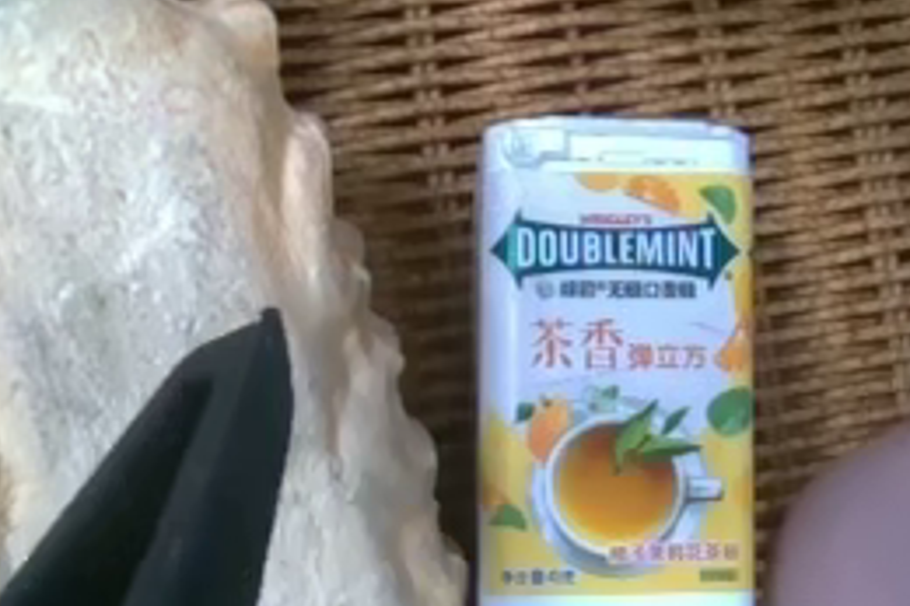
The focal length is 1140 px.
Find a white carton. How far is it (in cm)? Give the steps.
Pixel: (617, 380)
Endpoints: (477, 390), (754, 390)
Span in the image = 754 - 477 = 277 px
True span: about 4.0 cm
Depth = focal length * true span / span in the image = 1140 * 4.0 / 277 = 16.5 cm
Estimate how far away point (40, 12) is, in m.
0.138
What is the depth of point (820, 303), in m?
0.219
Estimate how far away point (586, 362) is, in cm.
16.4
